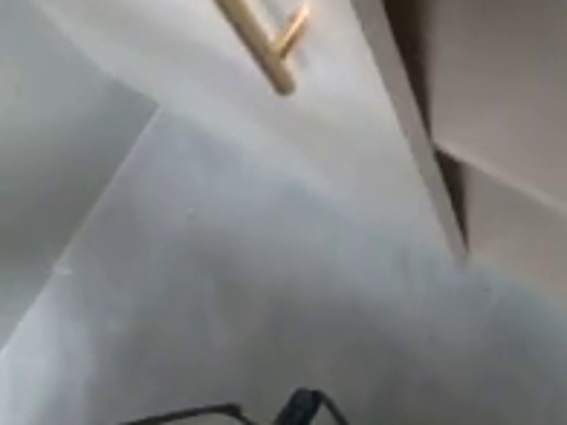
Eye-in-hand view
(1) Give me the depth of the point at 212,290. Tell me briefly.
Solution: Somewhere near 106.9 cm.
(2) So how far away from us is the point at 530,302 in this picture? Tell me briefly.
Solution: The camera is 96.9 cm from the point at 530,302.
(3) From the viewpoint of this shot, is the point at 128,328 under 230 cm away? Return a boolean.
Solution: true
